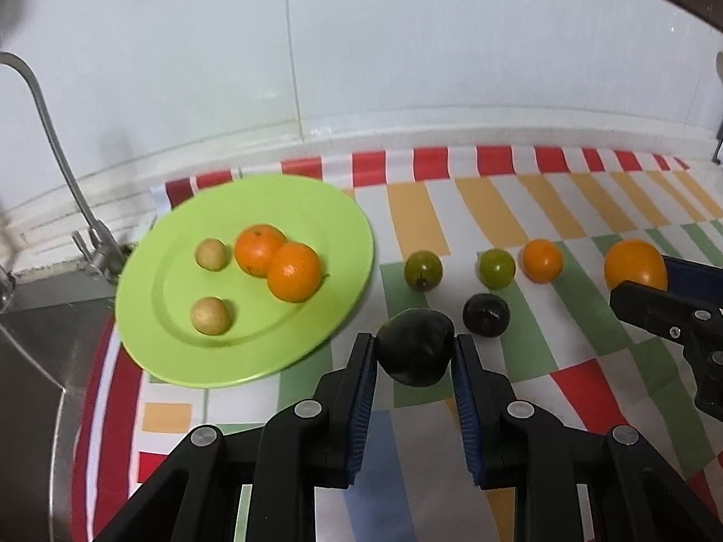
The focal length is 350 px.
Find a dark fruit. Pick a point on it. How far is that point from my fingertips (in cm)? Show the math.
Where the fingertips would meet: pixel (412, 346), depth ~ 13.1 cm
Dark fruit: pixel (416, 340), depth ~ 10.7 cm
Ahead = object depth - fingertip depth = 10.7 - 13.1 = -2.4 cm
Right of the fingertips ~ 0.1 cm
Down from the fingertips ~ -0.8 cm
Total distance = sqrt(ahead**2 + right**2 + down**2) = sqrt((-2.4)**2 + 0.1**2 + (-0.8)**2) = 2.5 cm
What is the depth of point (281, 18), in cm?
24.4
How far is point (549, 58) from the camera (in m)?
0.325
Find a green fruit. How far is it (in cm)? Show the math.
Location: (422, 267)
Opposite edges: (419, 250), (427, 290)
Size in pixels = sqrt((427 - 419)**2 + (290 - 250)**2) = 41 px
Real size ~ 2.7 cm
Distance = focal length * real size / size in pixels = 350 * 2.7 / 41 = 23.0 cm
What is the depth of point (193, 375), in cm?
17.1
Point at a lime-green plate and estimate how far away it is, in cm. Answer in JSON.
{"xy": [161, 280], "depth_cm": 23.3}
